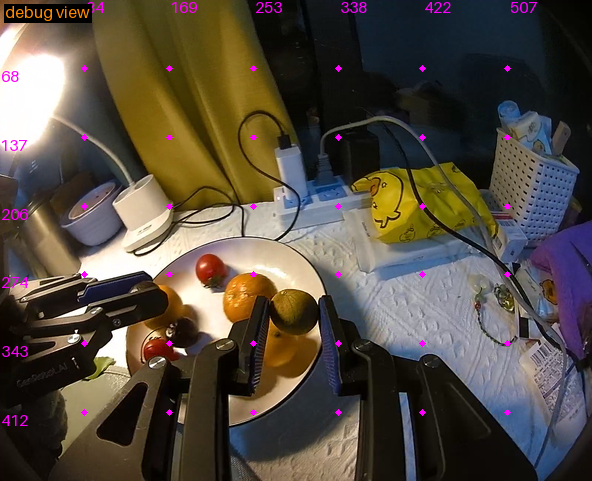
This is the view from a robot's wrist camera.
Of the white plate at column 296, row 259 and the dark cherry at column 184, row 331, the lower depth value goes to the dark cherry.
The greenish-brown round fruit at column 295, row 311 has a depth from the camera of 11.0 centimeters.
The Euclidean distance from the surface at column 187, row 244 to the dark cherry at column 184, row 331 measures 16.3 centimeters.
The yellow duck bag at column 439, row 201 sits 16.7 centimeters from the camera.
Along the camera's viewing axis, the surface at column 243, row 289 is 15.6 centimeters out.
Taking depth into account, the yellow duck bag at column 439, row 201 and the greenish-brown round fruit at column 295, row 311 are 15.5 centimeters apart.
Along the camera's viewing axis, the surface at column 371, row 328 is 15.9 centimeters out.
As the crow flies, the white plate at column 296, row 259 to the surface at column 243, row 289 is 5.6 centimeters.
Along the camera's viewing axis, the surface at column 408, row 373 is 6.2 centimeters out.
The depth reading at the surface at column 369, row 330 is 15.9 centimeters.
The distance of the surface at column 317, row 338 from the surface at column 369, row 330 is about 4.5 centimeters.
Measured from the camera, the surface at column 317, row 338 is 14.4 centimeters away.
